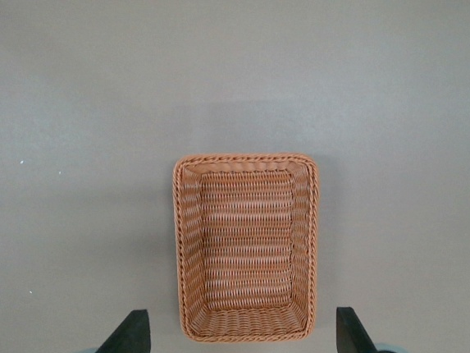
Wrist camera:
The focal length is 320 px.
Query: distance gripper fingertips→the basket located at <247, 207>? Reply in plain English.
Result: Straight-line range from the fingertips to the basket located at <247, 207>: 43.4 cm.
